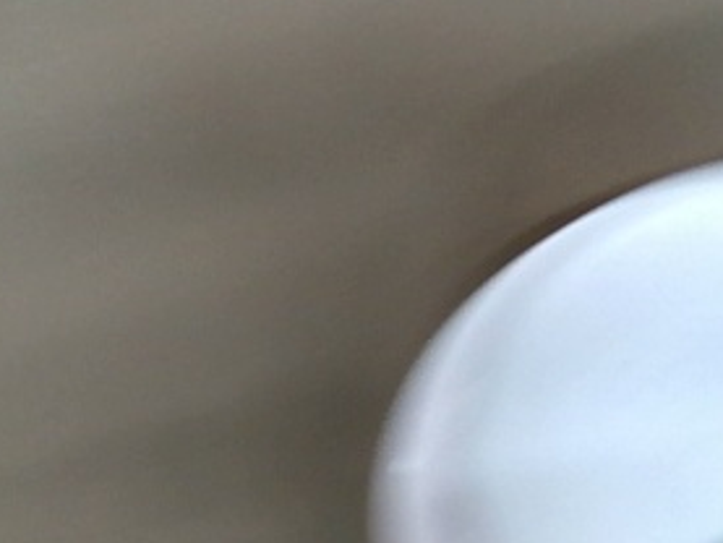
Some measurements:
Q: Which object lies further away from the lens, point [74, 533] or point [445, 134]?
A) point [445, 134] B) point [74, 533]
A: B)
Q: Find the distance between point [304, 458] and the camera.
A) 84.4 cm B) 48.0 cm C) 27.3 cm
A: C)
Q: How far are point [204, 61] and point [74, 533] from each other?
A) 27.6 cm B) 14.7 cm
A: B)
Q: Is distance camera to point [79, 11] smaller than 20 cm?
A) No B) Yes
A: A)
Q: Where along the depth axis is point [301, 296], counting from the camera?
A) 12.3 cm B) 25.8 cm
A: B)
